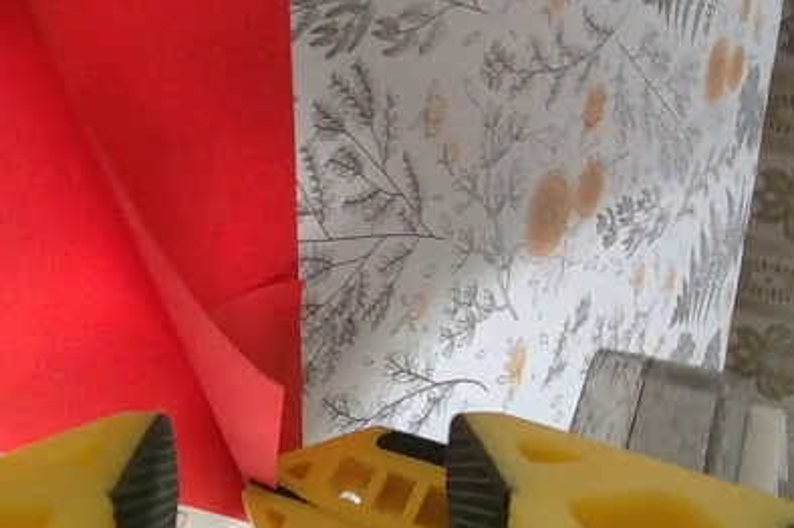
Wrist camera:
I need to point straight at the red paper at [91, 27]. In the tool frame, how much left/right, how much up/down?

left by 4.4 cm and up by 2.6 cm

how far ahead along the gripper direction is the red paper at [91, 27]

8.7 cm

